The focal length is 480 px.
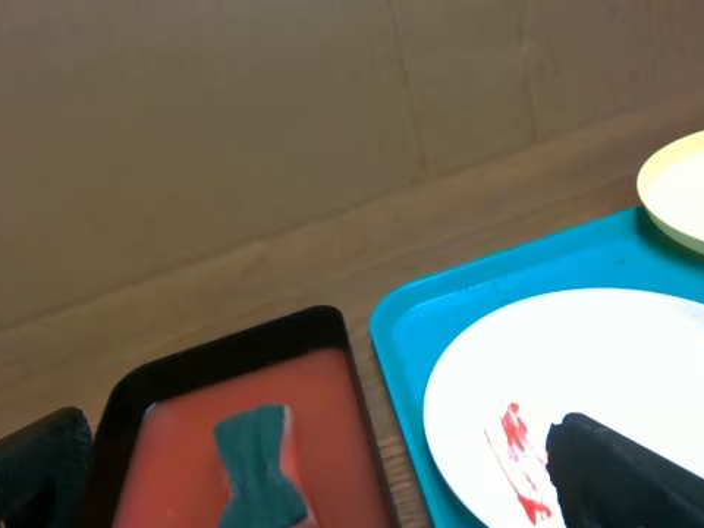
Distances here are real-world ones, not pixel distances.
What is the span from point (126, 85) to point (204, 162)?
0.120m

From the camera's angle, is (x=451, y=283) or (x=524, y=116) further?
(x=524, y=116)

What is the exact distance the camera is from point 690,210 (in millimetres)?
379

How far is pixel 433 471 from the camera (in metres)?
0.263

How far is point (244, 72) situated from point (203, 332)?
29.9 cm

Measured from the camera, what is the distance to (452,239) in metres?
0.484

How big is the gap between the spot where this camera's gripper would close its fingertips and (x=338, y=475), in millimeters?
205

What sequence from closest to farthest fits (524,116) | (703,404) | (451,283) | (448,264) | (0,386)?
(703,404) < (451,283) < (448,264) < (0,386) < (524,116)

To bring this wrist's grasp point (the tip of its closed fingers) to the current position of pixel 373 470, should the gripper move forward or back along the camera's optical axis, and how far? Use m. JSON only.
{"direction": "forward", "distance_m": 0.182}

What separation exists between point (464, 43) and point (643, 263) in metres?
0.338

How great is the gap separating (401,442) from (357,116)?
412 mm

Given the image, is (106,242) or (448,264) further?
(106,242)

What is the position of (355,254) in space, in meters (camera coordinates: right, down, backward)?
(0.003, -0.010, -0.516)

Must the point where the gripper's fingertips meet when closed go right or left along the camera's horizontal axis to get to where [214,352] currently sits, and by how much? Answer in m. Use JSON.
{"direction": "left", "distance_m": 0.101}

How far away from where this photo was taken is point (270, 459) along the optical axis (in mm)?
277

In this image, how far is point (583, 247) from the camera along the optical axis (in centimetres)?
40.1

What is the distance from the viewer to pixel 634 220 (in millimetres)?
402

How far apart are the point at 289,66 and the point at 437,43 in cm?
17.5

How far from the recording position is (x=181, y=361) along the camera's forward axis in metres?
0.367

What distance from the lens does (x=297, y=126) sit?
1.895 feet

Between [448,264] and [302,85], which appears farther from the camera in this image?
[302,85]

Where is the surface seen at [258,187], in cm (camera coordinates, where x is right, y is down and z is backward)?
(-12.0, -9.8, -60.2)

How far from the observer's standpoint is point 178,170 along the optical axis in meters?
0.579

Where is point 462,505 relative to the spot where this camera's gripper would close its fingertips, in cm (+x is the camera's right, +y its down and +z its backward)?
(6.3, 8.8, -14.9)

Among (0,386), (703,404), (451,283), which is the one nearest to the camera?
(703,404)

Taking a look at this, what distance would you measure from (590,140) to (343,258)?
334 millimetres

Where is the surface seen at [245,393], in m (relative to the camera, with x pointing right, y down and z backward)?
(-0.082, 0.099, -0.359)
